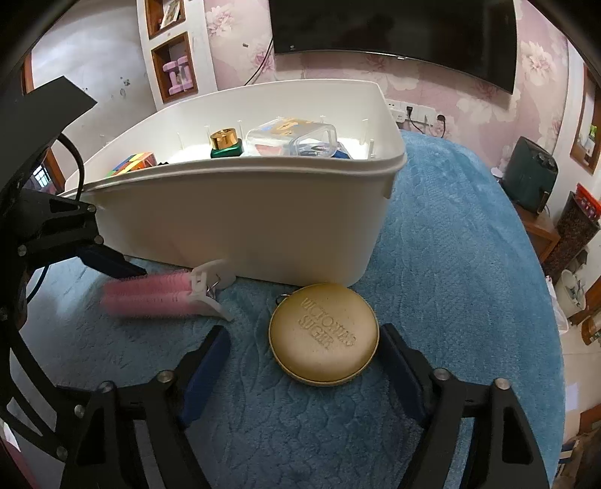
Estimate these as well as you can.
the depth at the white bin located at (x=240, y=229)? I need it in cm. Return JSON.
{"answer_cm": 10.3}
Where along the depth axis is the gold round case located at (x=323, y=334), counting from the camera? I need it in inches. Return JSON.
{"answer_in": 4.0}
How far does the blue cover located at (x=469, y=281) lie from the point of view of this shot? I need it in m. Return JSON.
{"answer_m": 0.129}
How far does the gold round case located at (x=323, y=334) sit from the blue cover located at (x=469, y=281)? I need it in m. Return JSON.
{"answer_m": 0.110}
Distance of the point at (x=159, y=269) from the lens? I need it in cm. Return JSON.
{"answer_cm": 15.0}
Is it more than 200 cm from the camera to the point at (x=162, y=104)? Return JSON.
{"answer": false}
